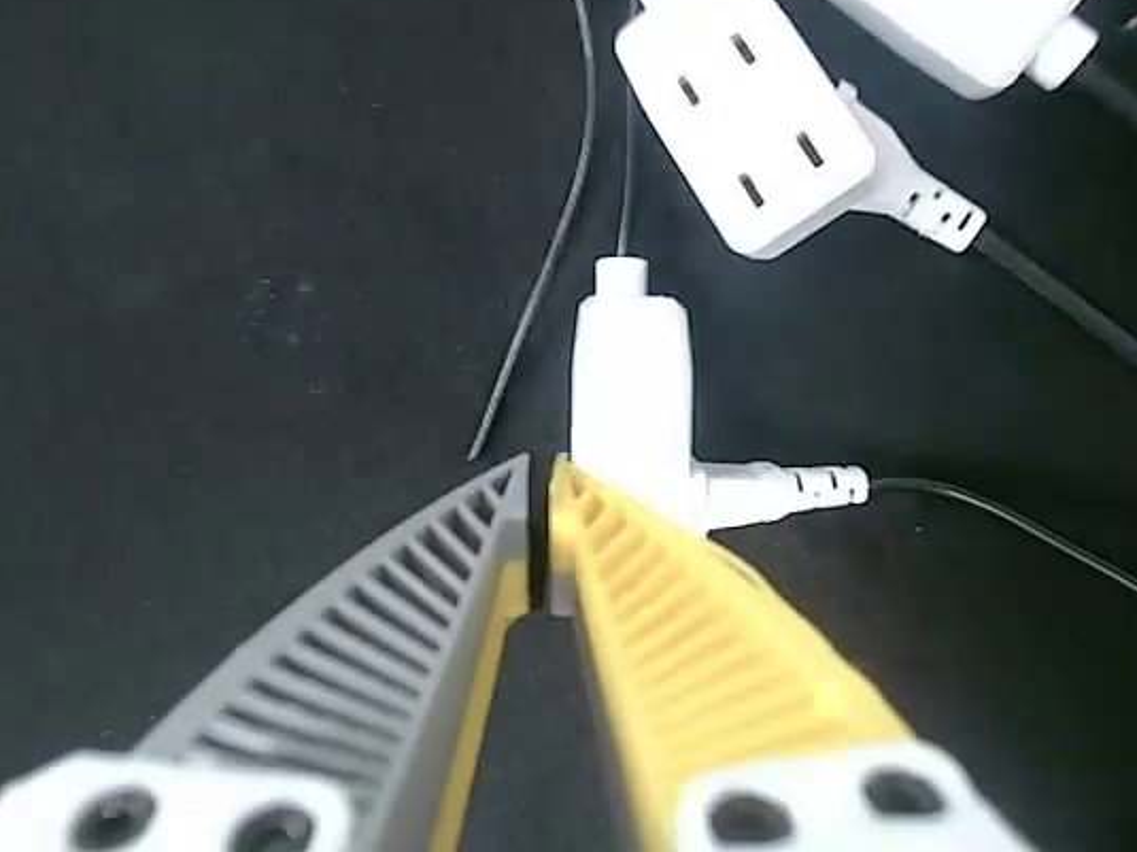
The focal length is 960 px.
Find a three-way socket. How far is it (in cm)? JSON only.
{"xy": [749, 105], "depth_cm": 16.8}
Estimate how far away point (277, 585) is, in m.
0.22
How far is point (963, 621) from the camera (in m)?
0.20
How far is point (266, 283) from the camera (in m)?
0.21
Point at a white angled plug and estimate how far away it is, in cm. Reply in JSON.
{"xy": [632, 377], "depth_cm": 17.1}
